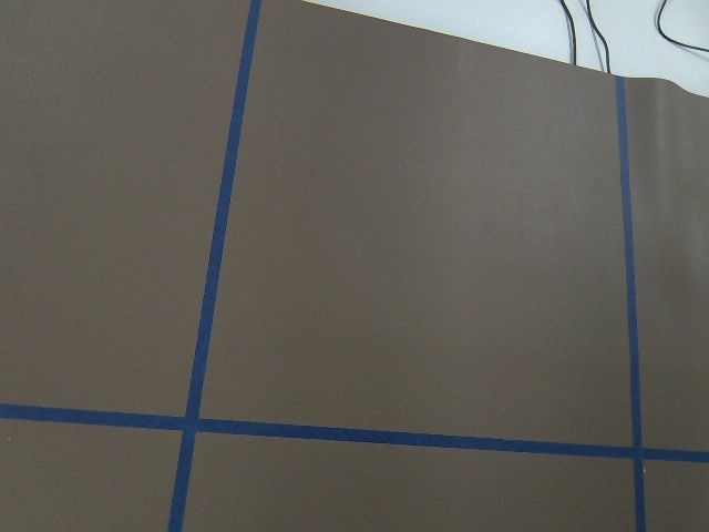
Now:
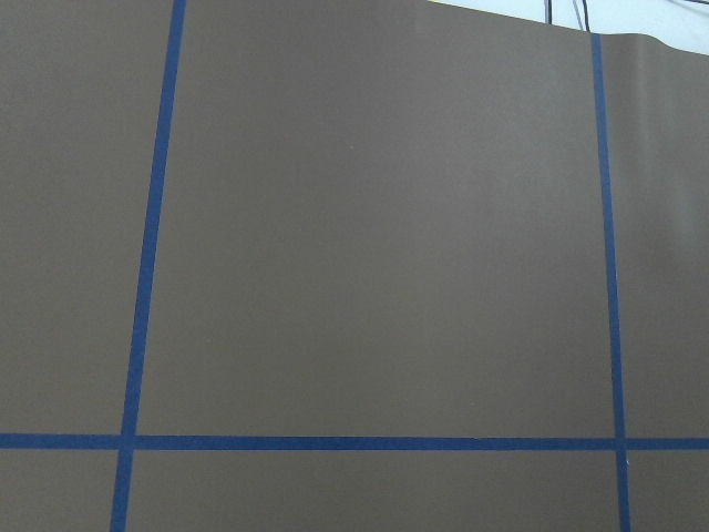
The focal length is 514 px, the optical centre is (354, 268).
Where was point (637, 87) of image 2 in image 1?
[657, 126]
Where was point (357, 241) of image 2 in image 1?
[402, 252]
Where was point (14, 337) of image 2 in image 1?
[94, 322]
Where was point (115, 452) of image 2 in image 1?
[180, 433]
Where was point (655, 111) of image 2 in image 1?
[673, 149]
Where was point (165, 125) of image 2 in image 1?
[235, 140]
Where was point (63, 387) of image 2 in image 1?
[135, 370]
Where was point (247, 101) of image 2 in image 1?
[308, 122]
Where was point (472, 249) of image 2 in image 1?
[505, 266]
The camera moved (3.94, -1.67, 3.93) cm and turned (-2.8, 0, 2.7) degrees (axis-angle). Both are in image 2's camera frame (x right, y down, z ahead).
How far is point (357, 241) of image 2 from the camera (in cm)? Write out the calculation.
Same point in image 1: (402, 252)
Lens distortion: small
With the camera's turn undone = (402, 252) rotated by (2.8, 0, -2.7) degrees = (401, 225)
Shift in x = 401 − 357 = 44 px
Pixels from centre = 401 − 354 = 47 px
Depth = (focal length × move right − pixels from centre × move ahead) ÷ shift = (514 × 3.94 − 47 × 3.93) ÷ 44 = (2025.16 − 184.71) ÷ 44 = 1840.45 ÷ 44 = 41.8 cm
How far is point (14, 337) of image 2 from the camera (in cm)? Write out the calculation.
Same point in image 1: (94, 322)
Lens distortion: small
With the camera's turn undone = (94, 322) rotated by (2.8, 0, -2.7) degrees = (97, 309)
Shift in x = 97 − 14 = 83 px
Pixels from centre = 97 − 354 = -257 px
Depth = (focal length × move right − pixels from centre × move ahead) ÷ shift = (514 × 3.94 − (-257) × 3.93) ÷ 83 = (2025.16 − (-1010.01)) ÷ 83 = 3035.17 ÷ 83 = 36.6 cm
